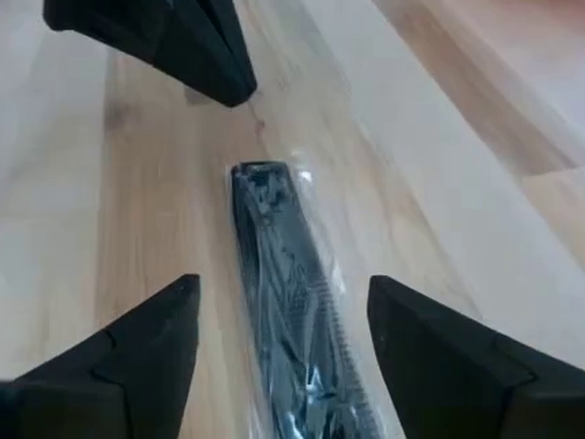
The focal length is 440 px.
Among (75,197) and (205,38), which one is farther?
(75,197)

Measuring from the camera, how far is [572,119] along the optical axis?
0.23 metres

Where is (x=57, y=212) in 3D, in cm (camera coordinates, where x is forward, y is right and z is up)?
(18.1, -10.1, 0.3)

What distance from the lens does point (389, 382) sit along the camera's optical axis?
0.317ft

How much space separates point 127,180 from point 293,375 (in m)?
0.11

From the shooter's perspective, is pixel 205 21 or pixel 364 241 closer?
pixel 205 21

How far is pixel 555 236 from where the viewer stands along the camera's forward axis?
0.591ft

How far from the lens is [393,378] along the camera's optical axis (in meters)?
0.09

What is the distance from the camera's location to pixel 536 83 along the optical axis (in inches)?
9.58

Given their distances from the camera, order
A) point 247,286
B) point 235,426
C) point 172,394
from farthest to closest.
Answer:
1. point 247,286
2. point 235,426
3. point 172,394

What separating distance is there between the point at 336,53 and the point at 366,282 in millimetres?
153

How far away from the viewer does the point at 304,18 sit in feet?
0.94

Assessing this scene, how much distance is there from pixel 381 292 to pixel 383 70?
18.3 centimetres

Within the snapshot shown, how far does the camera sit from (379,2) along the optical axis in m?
0.30

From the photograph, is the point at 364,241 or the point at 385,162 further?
the point at 385,162

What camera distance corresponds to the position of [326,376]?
0.14 metres

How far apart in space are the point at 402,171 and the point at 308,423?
0.377 feet

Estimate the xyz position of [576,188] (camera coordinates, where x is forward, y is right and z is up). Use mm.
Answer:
(197, 116, 13)

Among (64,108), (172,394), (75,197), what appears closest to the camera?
(172,394)

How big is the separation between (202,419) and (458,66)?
22.2cm

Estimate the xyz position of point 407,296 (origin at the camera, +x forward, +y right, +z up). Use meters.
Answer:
(0.095, 0.023, -0.016)

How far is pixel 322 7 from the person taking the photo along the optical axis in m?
0.30

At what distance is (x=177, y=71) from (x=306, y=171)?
0.236 feet
